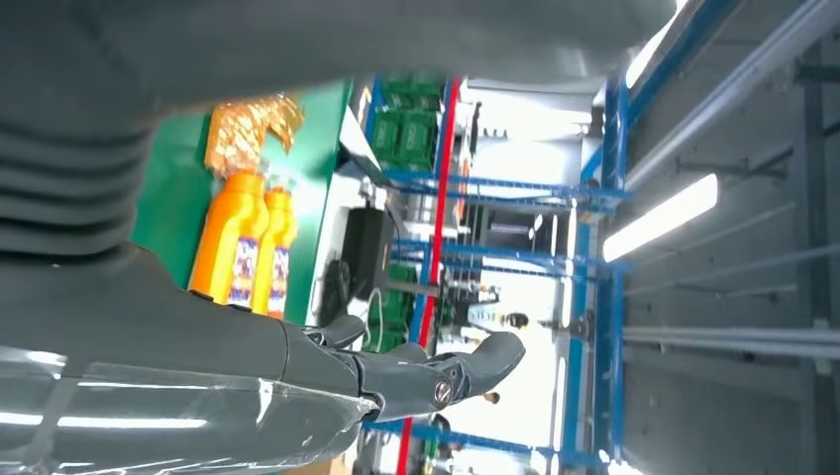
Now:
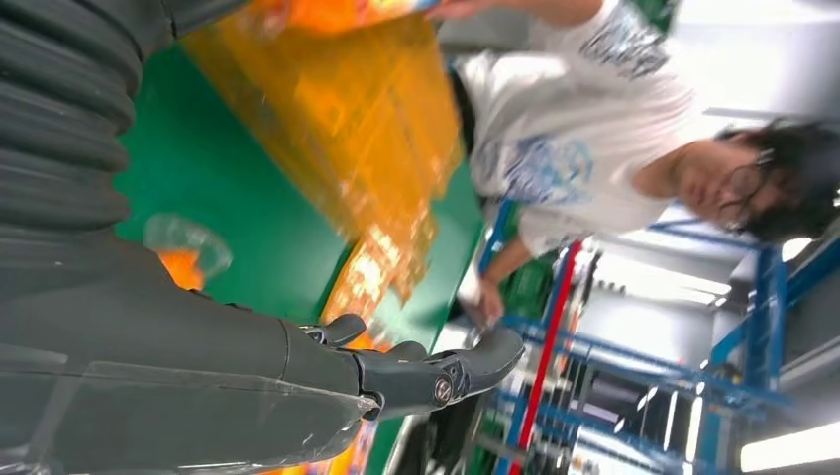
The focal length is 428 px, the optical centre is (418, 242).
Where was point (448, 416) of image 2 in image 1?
[356, 253]
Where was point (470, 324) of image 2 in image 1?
[360, 171]
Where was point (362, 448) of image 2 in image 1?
[279, 273]
